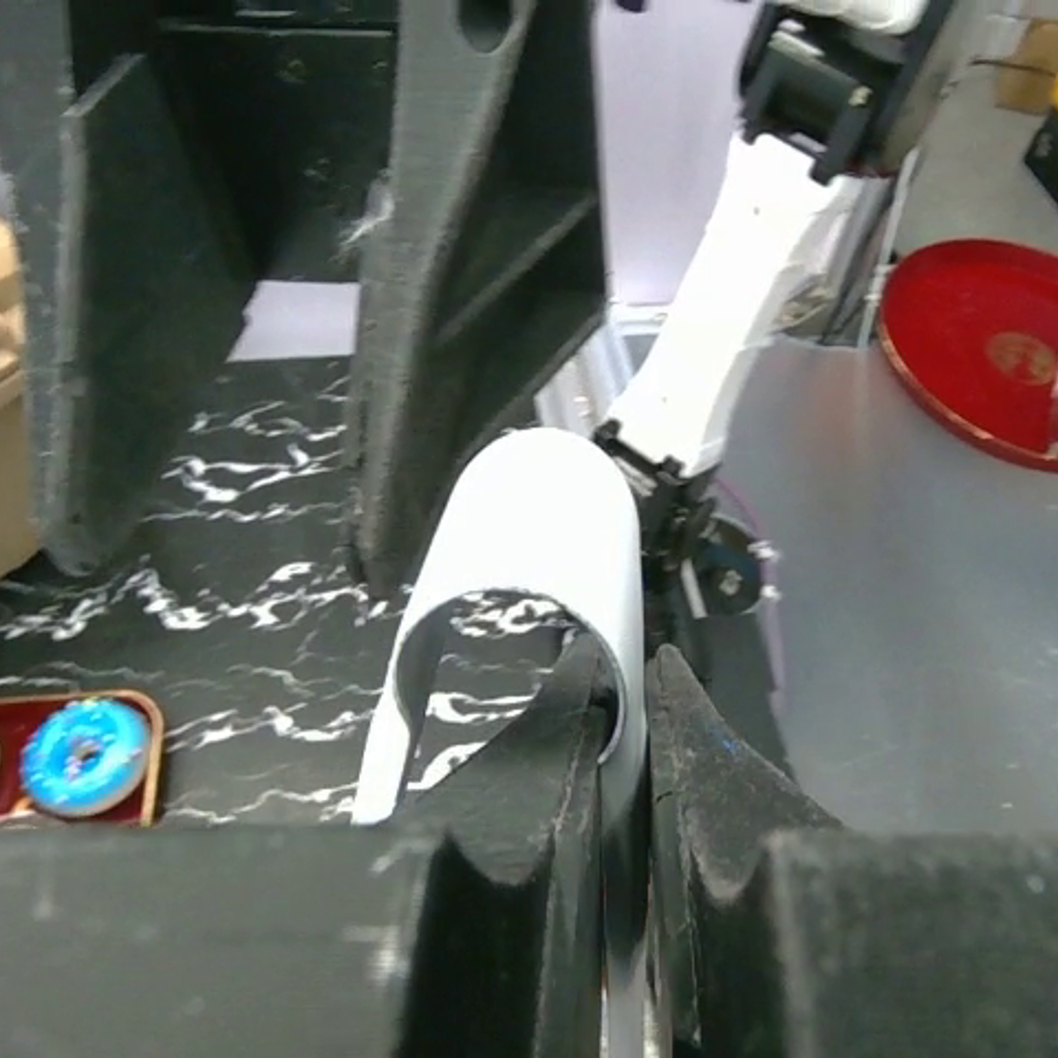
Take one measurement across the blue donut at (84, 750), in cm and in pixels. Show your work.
Physical size ≈ 6.9 cm
Edges: (23, 759), (146, 759)
Apparent size = 146 − 23 = 123 px
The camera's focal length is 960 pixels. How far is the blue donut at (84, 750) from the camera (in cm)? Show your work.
Depth = focal length × physical size ÷ apparent size = 960 × 6.9 ÷ 123 = 53.9 cm
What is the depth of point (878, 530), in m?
0.777
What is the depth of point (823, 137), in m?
0.477
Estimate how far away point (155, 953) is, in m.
0.031
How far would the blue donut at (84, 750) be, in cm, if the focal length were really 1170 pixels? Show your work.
Depth = focal length × physical size ÷ apparent size = 1170 × 6.9 ÷ 123 = 65.6 cm
